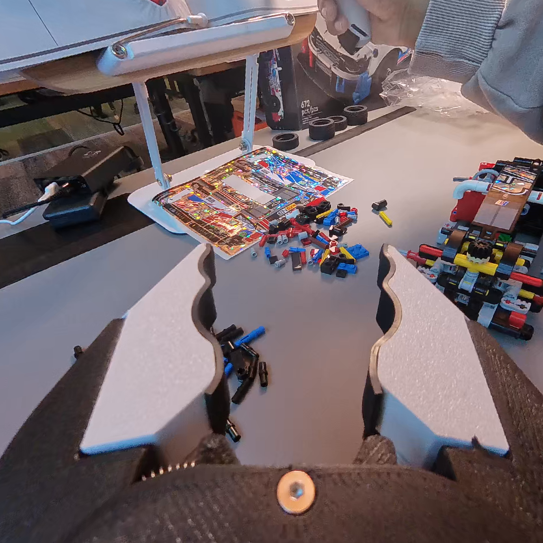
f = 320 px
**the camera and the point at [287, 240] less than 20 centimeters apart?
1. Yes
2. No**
2.

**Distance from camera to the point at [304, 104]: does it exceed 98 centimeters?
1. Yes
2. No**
2.

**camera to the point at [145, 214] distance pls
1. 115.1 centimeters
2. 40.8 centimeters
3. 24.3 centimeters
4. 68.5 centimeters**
2.

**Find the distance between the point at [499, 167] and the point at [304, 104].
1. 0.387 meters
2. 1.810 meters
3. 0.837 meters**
1.

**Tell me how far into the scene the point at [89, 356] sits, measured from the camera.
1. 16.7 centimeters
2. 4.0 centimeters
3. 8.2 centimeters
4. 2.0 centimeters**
3.

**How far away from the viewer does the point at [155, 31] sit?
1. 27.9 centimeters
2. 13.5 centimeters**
1.

